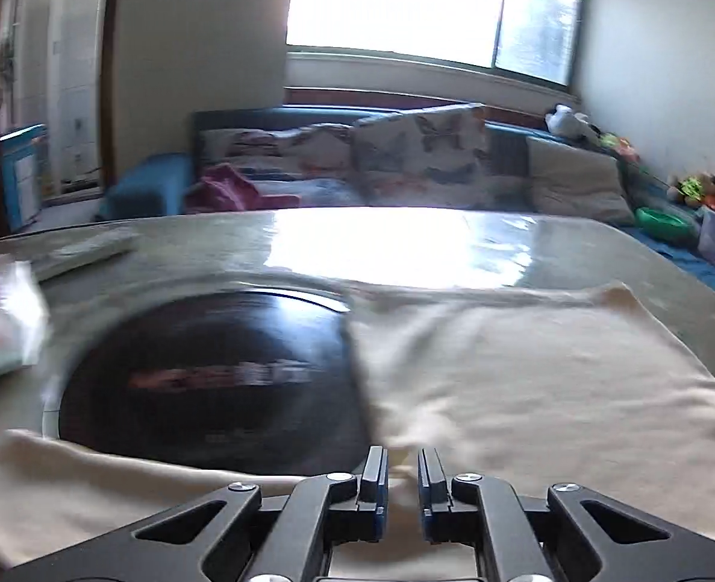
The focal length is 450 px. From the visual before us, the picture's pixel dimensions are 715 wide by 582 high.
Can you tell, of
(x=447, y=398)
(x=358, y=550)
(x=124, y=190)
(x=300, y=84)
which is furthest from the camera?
(x=300, y=84)

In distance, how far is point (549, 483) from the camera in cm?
20.1

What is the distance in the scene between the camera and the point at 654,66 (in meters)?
2.11

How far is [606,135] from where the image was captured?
2.35 metres

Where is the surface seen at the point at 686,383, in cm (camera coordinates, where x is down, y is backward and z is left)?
(6.6, -28.0, -25.9)

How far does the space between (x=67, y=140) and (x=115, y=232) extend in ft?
13.50

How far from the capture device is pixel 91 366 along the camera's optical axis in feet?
0.92

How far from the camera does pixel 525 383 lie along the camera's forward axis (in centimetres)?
27.6

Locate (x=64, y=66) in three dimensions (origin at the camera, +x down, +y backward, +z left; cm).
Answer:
(-216.8, -312.9, 274.0)

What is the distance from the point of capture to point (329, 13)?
2.41 meters

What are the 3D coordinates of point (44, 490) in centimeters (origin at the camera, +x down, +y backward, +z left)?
(9.8, -18.2, 17.4)

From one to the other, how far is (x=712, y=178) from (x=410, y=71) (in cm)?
185.7

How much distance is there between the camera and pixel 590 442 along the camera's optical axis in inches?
8.95

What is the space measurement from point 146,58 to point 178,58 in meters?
0.15

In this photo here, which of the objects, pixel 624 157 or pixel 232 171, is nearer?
pixel 232 171

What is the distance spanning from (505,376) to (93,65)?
4461mm

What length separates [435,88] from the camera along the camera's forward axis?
263.4 cm

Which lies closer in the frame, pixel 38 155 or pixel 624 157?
pixel 624 157

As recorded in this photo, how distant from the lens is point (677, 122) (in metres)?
2.02

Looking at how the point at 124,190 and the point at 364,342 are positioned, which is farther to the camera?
the point at 124,190

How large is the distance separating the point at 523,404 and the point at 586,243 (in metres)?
0.41

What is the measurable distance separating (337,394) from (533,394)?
0.12 metres

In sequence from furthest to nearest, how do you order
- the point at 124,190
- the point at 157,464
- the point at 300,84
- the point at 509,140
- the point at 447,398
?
the point at 300,84, the point at 509,140, the point at 124,190, the point at 447,398, the point at 157,464
